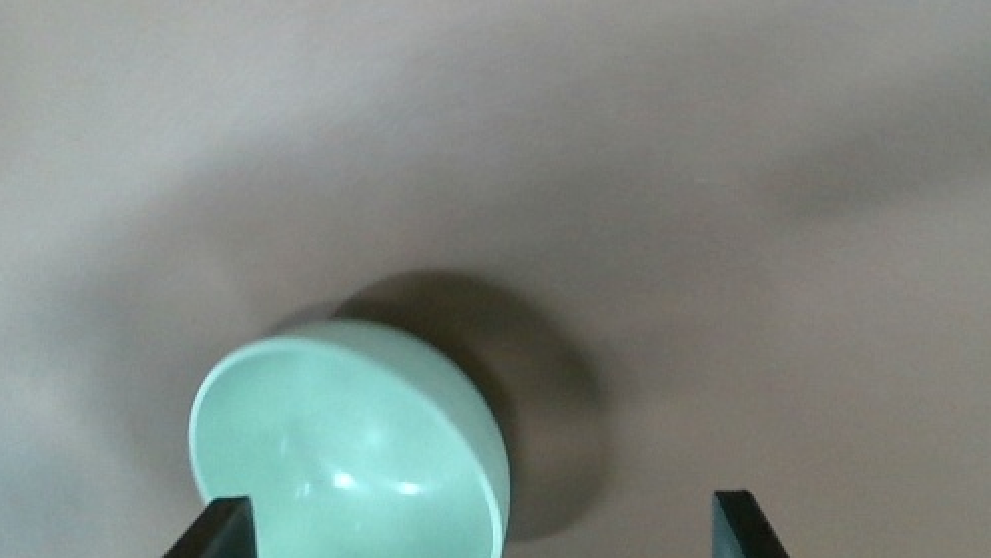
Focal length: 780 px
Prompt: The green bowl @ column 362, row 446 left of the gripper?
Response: Yes.

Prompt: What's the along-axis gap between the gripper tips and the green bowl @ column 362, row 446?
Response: Around 164 millimetres.

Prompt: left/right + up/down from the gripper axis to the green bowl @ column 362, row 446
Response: Left 63 millimetres, then down 57 millimetres.

